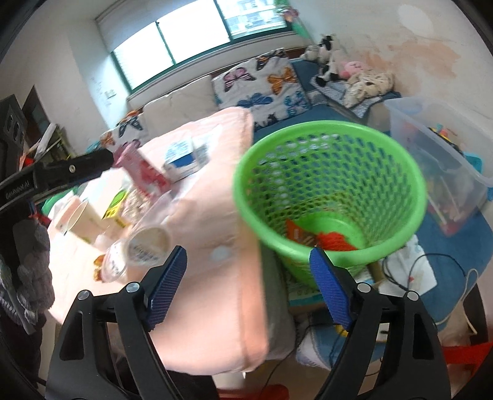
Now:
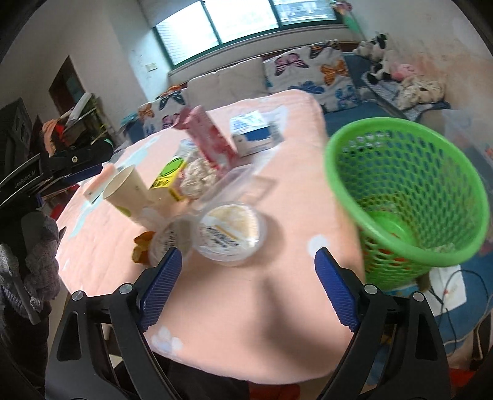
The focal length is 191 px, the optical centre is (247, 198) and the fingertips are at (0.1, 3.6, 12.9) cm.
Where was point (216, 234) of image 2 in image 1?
[140, 251]
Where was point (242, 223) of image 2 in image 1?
[160, 241]
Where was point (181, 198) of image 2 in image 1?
[126, 225]
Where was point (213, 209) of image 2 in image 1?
[139, 232]
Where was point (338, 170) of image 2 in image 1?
[245, 186]
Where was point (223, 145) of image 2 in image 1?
[153, 176]
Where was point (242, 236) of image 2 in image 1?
[160, 251]
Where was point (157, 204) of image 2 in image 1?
[107, 231]
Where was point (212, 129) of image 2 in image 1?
[142, 164]
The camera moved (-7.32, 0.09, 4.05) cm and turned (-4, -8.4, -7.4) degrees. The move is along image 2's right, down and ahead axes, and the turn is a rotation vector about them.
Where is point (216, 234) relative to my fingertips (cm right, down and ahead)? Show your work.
In image 1: (140, 251)
Lens distortion: too large to triangulate
Depth: about 16.7 cm
Right of the camera = (x - centre x) * depth / focal length = (216 - 247) * 16.7 / 191 = -2.7 cm
Down from the camera = (y - centre y) * depth / focal length = (234 - 198) * 16.7 / 191 = 3.1 cm
From the fingertips = (right, down, depth) - fingertips = (-2.7, 3.1, 16.7) - (0.1, 3.6, 12.9) = (-2.8, -0.5, 3.8) cm
Between the fingers? no
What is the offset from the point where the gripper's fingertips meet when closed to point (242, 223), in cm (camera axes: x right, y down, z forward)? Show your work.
In image 1: (160, 241)
Lens distortion: too large to triangulate
Depth: about 18.0 cm
Right of the camera = (x - centre x) * depth / focal length = (242 - 247) * 18.0 / 191 = -0.5 cm
Down from the camera = (y - centre y) * depth / focal length = (223 - 198) * 18.0 / 191 = 2.4 cm
From the fingertips = (right, down, depth) - fingertips = (-0.5, 2.4, 18.0) - (0.1, 3.6, 12.9) = (-0.6, -1.2, 5.1) cm
Between the fingers? no
